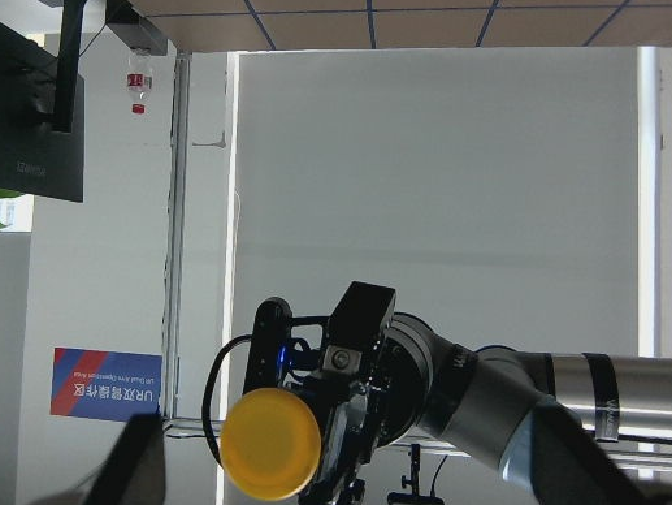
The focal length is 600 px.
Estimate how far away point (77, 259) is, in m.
2.729
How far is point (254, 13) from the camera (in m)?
1.252
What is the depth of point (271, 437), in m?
0.248
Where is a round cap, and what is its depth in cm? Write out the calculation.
Location: (272, 443)
Opposite edges: (221, 444), (320, 444)
Size in the image = 320 − 221 = 99 px
Physical size ≈ 4.1 cm
Depth = focal length × physical size ÷ size in the image = 600 × 4.1 ÷ 99 = 24.8 cm
